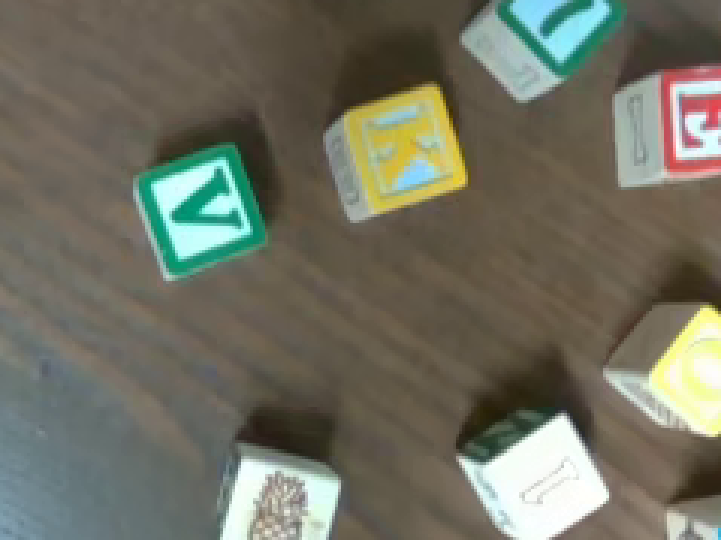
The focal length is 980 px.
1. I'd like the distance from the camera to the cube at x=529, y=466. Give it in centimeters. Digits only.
29.0
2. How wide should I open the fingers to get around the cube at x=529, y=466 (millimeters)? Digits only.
34
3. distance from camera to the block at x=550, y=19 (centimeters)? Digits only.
28.2
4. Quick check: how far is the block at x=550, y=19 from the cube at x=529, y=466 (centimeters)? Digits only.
13.0
